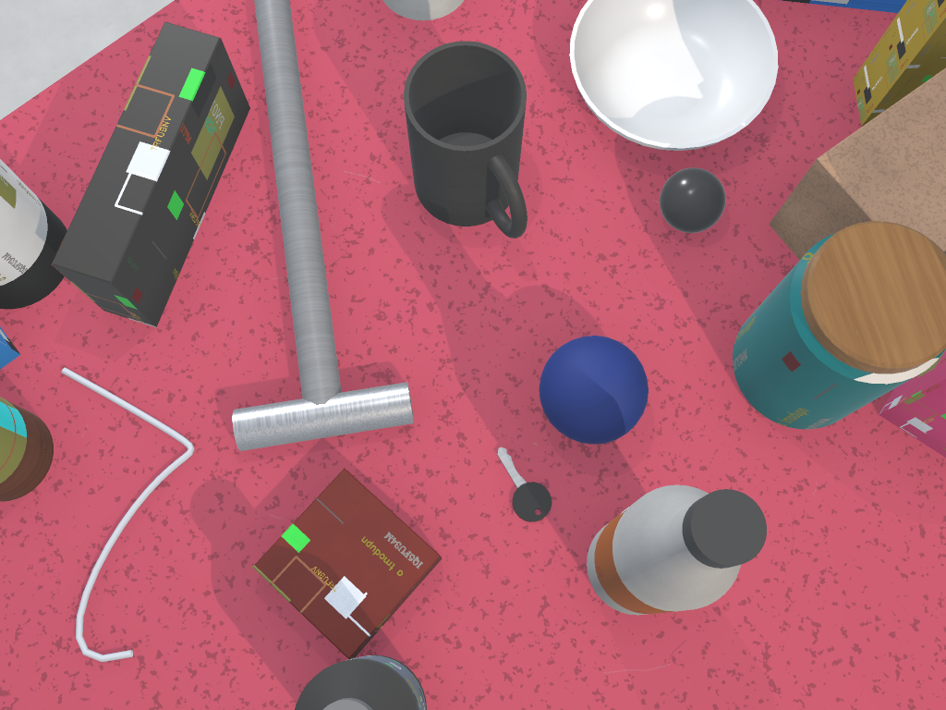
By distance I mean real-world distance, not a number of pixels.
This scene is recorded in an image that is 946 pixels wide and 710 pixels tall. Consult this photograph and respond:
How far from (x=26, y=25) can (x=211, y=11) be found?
112.4 cm

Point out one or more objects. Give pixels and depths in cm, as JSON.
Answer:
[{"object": "mug", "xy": [467, 114], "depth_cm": 66.4}, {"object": "box", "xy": [347, 564], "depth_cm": 58.6}]

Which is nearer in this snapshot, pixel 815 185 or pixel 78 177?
pixel 815 185

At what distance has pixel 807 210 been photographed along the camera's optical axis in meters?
0.62

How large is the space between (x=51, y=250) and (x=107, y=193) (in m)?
0.08

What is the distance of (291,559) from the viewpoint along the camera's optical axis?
1.923ft

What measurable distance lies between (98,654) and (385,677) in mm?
207

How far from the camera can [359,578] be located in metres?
0.58

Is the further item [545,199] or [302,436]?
[545,199]

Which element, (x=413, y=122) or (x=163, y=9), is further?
(x=163, y=9)

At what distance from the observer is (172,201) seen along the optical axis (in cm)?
61.7

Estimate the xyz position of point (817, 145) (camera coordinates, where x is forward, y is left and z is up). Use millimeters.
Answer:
(691, -240, 146)

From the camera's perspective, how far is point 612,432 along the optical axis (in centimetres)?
58.8

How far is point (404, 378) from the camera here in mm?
645

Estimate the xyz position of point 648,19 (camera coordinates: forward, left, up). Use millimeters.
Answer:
(706, -126, 239)

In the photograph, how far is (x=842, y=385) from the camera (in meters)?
0.53

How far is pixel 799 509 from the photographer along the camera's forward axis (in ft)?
2.04

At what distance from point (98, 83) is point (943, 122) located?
1.837 feet
